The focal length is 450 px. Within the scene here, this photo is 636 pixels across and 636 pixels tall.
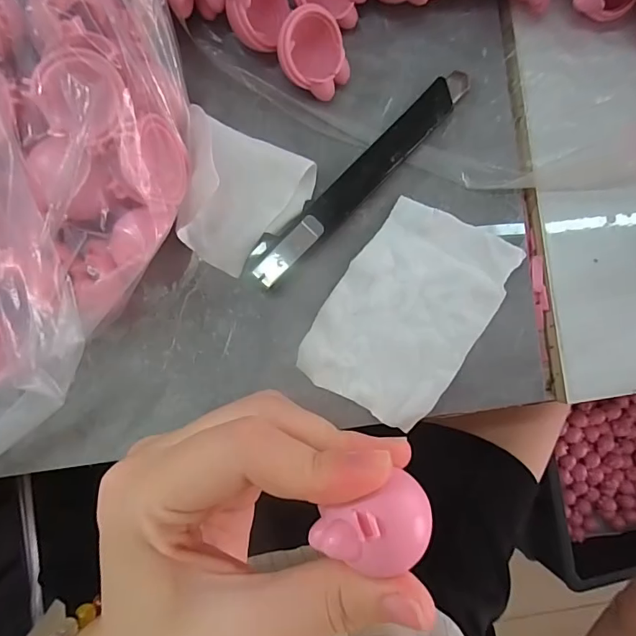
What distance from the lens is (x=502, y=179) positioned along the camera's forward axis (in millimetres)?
211

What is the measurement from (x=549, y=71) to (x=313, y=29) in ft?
0.383

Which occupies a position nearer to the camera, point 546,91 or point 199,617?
point 199,617

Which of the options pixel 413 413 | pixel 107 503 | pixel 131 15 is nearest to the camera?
pixel 107 503

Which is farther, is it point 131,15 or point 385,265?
point 385,265

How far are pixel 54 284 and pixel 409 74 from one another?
174 mm

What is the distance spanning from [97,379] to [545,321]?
203mm

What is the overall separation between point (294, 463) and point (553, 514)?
835 millimetres

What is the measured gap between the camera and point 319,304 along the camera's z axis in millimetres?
196

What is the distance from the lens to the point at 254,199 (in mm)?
189

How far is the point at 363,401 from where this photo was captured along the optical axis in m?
0.197

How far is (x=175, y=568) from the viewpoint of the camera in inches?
4.93

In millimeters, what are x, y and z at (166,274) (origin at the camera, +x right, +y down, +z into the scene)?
(-63, -18, 189)

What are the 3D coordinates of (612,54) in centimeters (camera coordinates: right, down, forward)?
(14.4, -12.8, 21.9)

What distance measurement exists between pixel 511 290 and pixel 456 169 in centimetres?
6.2

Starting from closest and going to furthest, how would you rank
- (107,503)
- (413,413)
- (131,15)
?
(107,503) → (131,15) → (413,413)

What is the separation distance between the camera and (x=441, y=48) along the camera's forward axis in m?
0.209

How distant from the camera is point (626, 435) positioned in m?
0.889

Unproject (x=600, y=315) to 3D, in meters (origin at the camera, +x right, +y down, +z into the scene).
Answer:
(0.136, -0.001, 0.216)

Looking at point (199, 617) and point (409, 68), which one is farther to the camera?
point (409, 68)

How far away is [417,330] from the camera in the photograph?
200 mm

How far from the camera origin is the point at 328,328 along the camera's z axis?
195mm
